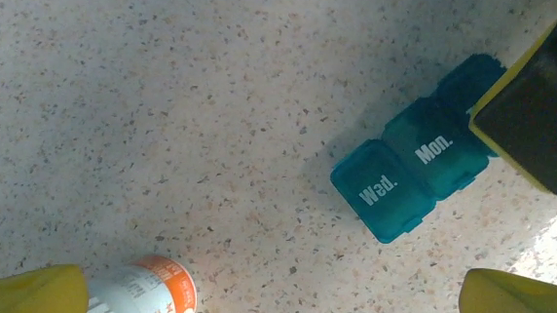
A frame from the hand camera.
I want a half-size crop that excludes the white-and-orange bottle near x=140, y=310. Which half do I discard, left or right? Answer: Left.
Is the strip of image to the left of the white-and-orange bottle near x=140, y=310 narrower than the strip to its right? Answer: Yes.
